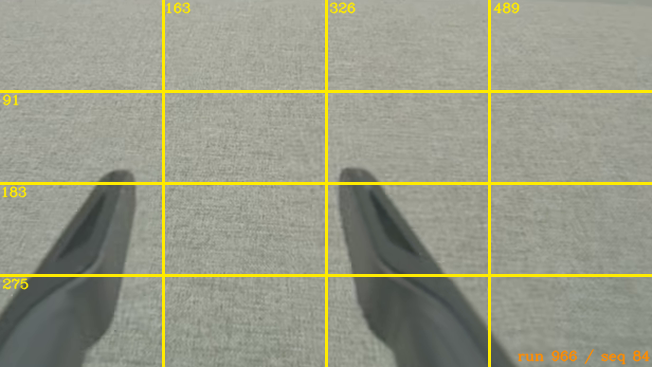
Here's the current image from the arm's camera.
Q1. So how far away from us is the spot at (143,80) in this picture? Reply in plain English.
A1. Roughly 257 mm.

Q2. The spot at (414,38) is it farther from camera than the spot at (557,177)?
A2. yep

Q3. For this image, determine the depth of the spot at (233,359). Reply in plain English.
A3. It's 160 mm away.

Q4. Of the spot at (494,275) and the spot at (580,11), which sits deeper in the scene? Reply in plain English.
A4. The more distant is the spot at (580,11).

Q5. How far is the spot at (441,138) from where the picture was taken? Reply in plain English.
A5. 245 mm.

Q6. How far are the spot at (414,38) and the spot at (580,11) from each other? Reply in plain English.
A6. It's about 140 mm.

